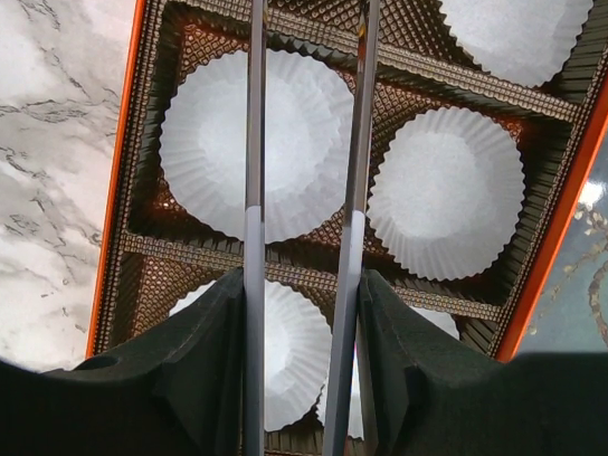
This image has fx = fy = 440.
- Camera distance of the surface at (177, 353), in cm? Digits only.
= 7.8
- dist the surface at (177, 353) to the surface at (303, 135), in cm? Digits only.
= 16.1
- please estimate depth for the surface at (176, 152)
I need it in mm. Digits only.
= 207
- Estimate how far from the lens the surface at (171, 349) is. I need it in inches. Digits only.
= 3.2
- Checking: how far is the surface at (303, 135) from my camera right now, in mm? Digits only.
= 222
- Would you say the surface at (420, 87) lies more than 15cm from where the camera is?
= yes
